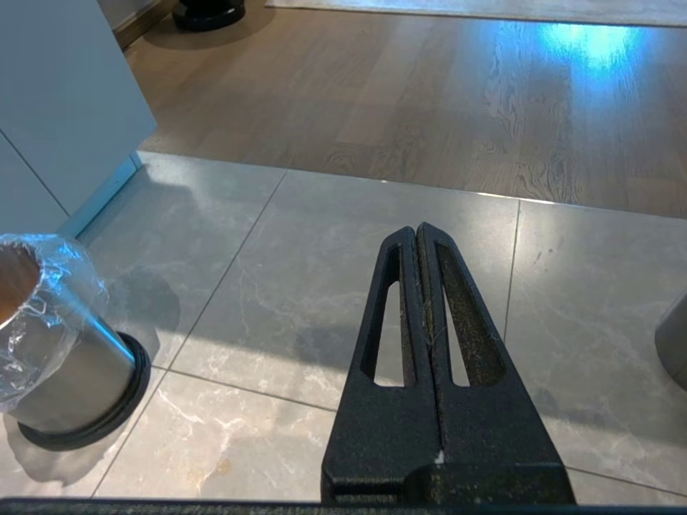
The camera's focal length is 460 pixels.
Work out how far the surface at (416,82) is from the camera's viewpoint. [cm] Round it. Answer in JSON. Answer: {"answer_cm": 142}
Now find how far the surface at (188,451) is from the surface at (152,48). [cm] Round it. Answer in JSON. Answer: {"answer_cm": 156}
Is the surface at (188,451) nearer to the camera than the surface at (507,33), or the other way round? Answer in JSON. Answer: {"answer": "surface at (188,451)"}
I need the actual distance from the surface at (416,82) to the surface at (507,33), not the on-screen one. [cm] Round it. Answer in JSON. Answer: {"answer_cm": 46}
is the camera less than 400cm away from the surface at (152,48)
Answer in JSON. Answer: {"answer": true}
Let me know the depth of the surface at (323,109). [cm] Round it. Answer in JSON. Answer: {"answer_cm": 138}
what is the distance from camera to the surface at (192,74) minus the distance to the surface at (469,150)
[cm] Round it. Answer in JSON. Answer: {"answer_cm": 42}
